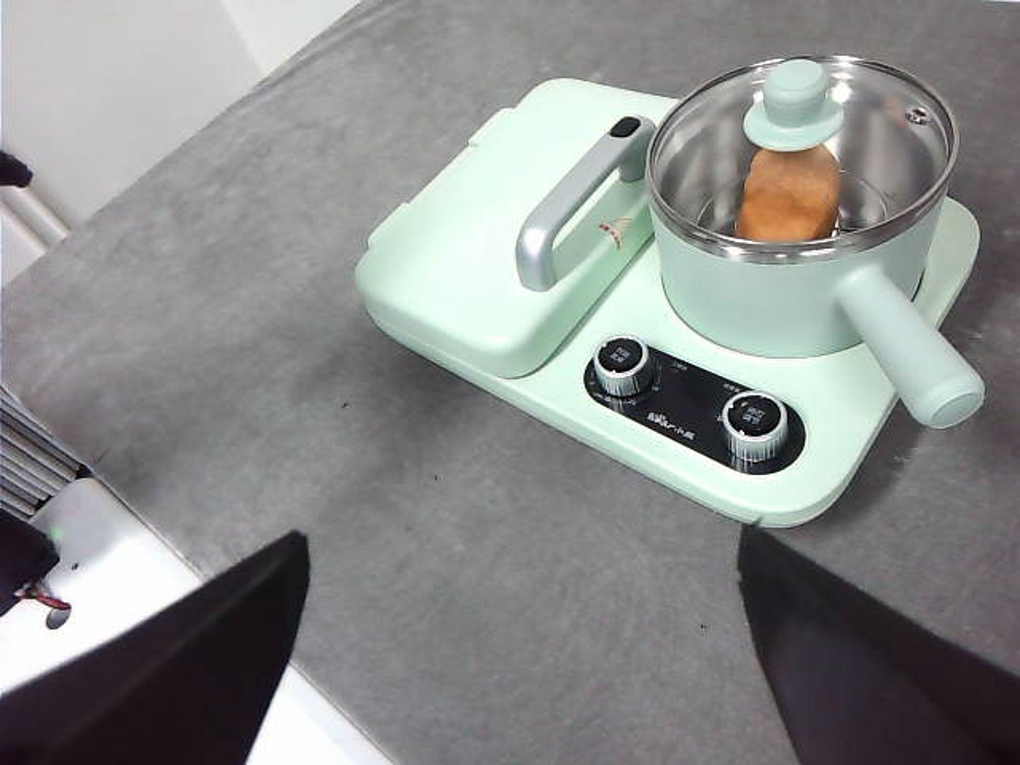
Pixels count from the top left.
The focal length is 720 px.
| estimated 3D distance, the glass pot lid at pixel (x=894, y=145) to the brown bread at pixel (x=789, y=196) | 0.065 m |
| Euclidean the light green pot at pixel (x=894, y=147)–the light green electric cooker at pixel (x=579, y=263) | 0.185 m |
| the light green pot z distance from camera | 0.386 m |
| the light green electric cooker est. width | 0.373 m |
